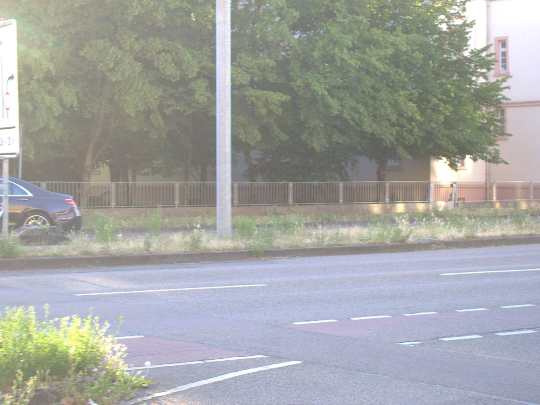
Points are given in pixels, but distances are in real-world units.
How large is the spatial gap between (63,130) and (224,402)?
27500mm

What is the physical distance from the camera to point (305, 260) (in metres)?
18.7

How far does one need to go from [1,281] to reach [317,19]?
31.9m

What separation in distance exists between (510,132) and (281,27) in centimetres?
1419

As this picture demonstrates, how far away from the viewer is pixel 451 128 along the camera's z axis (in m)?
43.2

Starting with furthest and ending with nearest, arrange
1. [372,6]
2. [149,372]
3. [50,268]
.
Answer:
[372,6]
[50,268]
[149,372]

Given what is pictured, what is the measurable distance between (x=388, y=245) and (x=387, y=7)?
79.6 feet

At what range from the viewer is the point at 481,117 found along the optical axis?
1779 inches

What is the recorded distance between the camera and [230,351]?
32.6ft

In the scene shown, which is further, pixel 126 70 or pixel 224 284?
pixel 126 70

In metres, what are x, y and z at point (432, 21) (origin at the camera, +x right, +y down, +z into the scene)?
(6.19, -6.84, 43.88)

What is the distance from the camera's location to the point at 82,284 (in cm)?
1508

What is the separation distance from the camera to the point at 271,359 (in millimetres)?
9610

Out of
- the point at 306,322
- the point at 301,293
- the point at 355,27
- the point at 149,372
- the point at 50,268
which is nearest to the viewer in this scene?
the point at 149,372

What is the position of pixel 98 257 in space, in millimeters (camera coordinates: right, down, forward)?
(-2570, 813, 17314)

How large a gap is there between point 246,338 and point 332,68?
27.6 m

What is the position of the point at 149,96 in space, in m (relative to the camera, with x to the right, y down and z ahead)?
(-3.57, -3.10, 34.15)

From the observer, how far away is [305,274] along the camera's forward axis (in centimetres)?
1675

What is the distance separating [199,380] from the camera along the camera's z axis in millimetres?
8655

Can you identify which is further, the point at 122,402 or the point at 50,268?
the point at 50,268

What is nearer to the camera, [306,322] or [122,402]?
[122,402]

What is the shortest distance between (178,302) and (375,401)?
564 cm

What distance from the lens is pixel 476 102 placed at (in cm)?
4364
